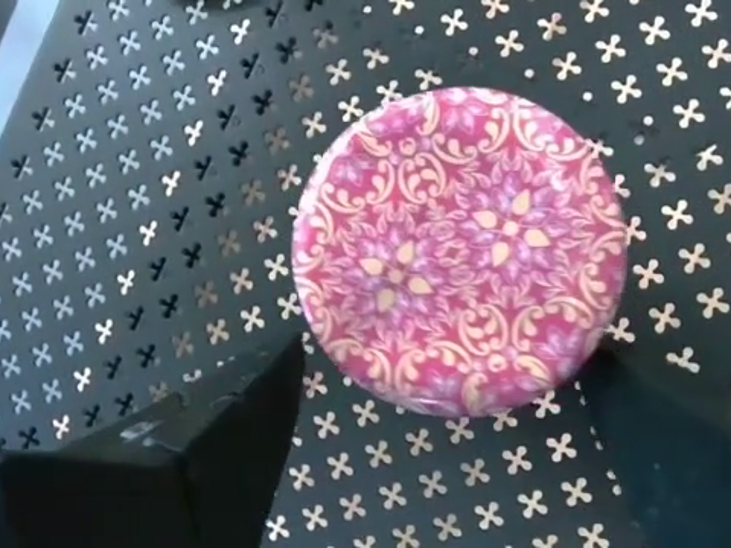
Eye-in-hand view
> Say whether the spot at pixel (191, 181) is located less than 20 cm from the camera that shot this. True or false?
true
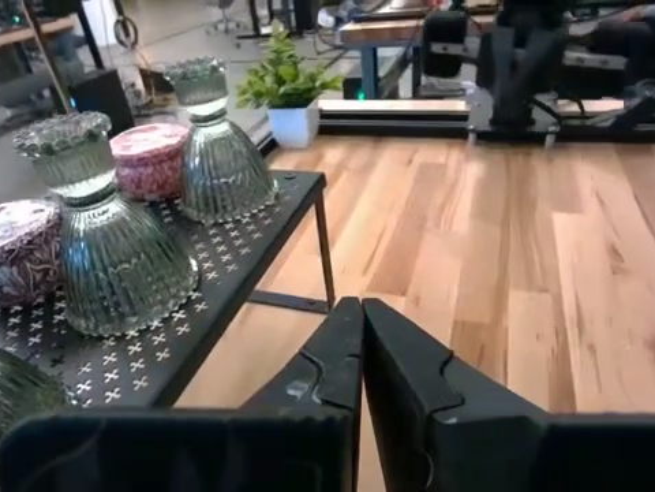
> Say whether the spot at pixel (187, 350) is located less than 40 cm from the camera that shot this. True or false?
true
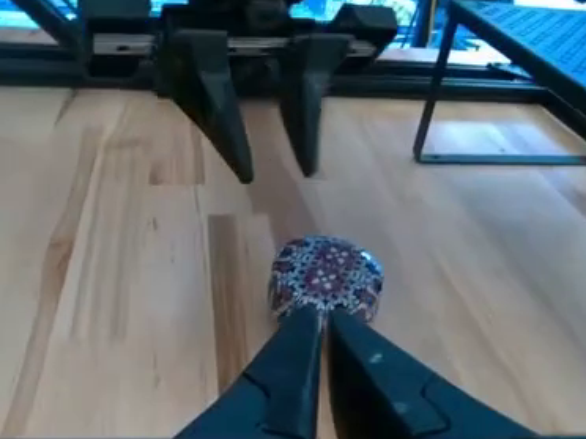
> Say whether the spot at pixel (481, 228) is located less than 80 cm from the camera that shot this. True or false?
true
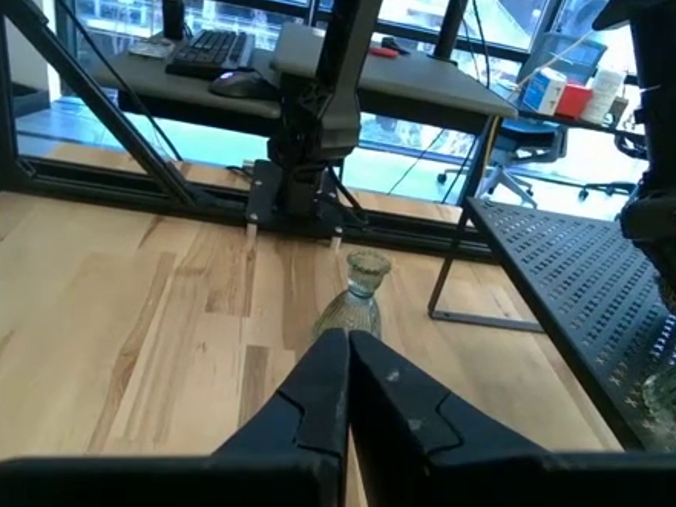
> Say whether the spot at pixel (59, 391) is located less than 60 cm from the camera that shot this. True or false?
true
